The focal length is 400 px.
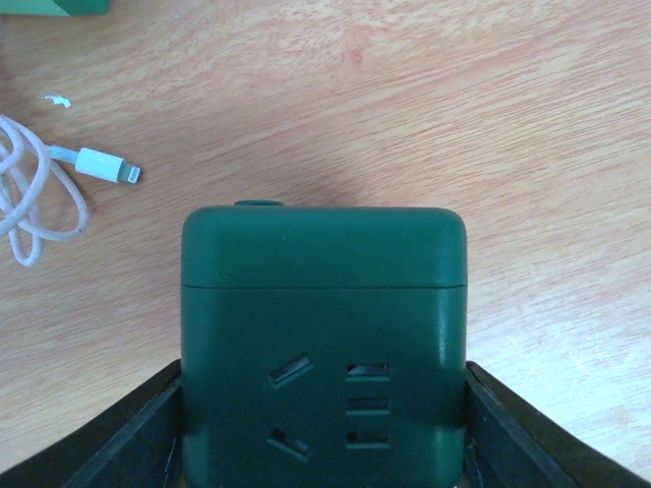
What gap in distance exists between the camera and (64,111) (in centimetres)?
14.6

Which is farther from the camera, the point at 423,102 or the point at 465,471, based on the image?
the point at 423,102

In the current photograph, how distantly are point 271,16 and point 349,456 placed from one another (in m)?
0.143

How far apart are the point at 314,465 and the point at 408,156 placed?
109mm

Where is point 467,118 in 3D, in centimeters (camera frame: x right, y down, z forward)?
(5.3, -4.5, 14.6)

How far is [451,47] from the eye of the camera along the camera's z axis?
14.5cm

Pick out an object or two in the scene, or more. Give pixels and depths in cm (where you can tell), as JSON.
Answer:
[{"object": "dark green socket cube", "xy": [323, 295], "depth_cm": 7.2}, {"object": "white Lightning cable", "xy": [61, 173]}]

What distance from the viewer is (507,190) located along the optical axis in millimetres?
147

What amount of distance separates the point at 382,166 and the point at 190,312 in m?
0.096

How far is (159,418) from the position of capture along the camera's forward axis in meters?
0.072

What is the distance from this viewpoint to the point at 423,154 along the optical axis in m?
0.146

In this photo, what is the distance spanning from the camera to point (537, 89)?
0.145m

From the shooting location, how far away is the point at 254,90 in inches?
5.72

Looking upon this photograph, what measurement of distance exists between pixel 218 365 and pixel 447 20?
14.1cm

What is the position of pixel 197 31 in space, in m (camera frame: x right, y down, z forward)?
(-0.045, -0.077, 0.144)

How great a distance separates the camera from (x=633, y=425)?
5.92 inches

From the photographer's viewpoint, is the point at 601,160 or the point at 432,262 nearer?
the point at 432,262

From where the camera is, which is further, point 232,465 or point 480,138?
point 480,138
